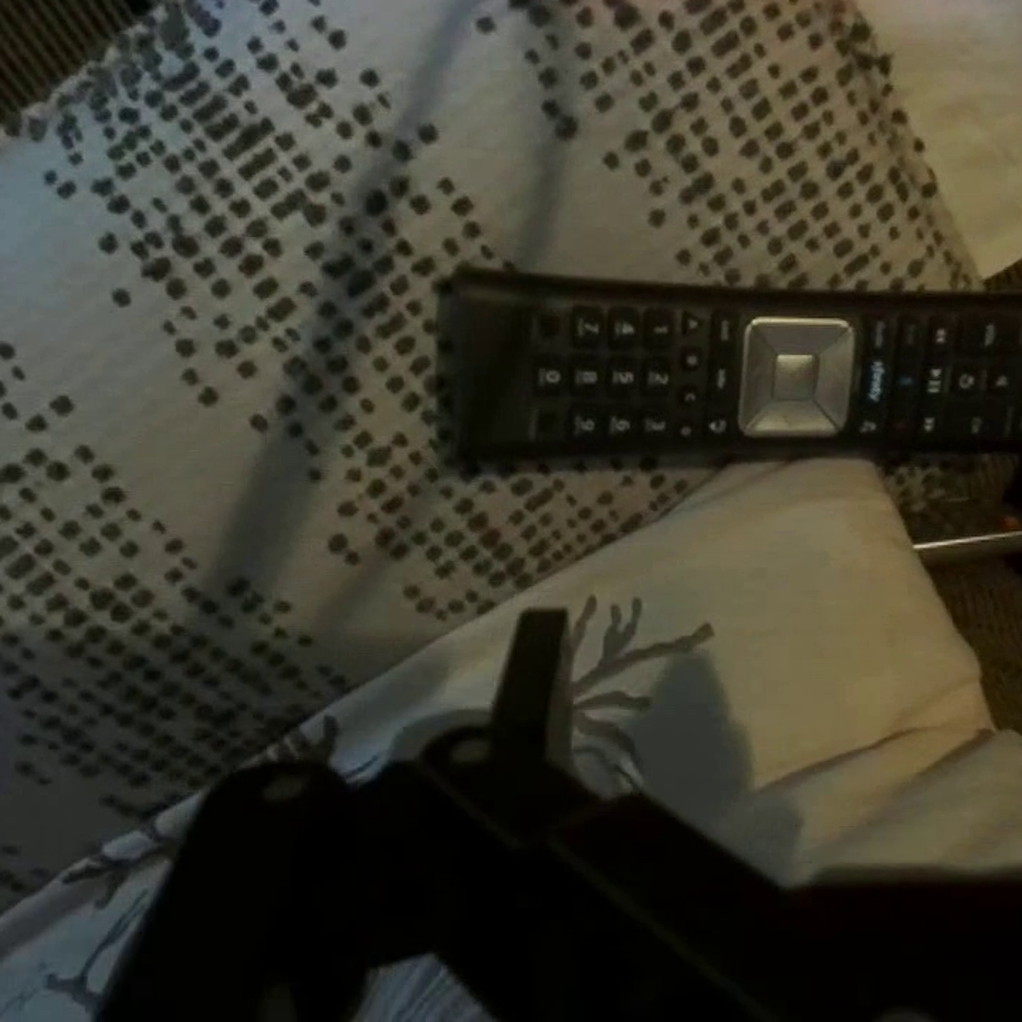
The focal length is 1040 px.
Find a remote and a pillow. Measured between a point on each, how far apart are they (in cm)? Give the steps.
Remote: pixel (795, 375), depth ≈ 29.3 cm
Pillow: pixel (213, 286), depth ≈ 27.5 cm
Gap across the image ≈ 15.7 cm
Depth gap = 29.3 - 27.5 = 1.8 cm
Straight-line distance = sqrt(gap across the image^2 + depth gap^2) = sqrt(15.7^2 + 1.8^2) = 15.8 cm
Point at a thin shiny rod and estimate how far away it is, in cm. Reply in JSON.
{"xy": [973, 544], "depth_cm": 48.3}
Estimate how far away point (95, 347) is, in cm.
27.5
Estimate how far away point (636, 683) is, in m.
0.310
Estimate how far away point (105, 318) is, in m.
0.274
